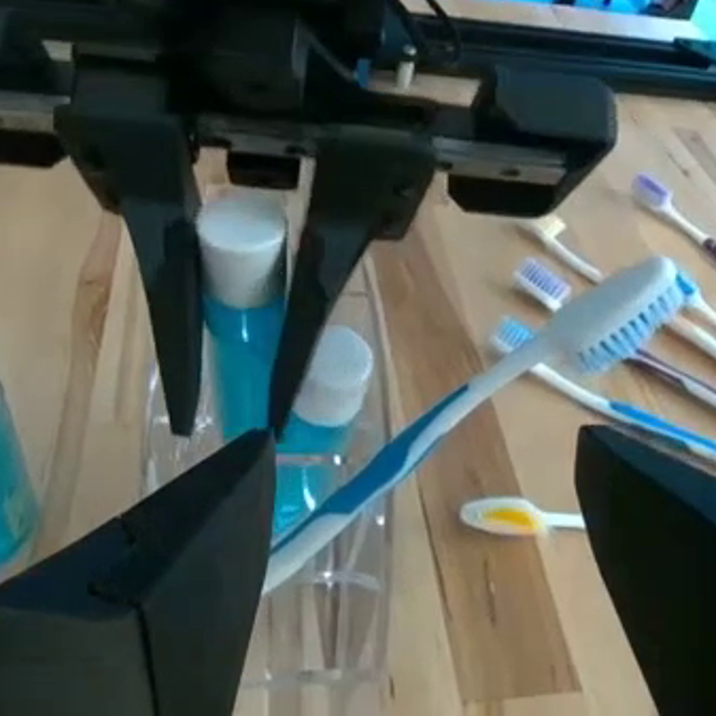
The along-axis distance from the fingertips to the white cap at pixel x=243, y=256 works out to 6.4 cm.
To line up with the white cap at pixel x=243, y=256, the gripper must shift left.
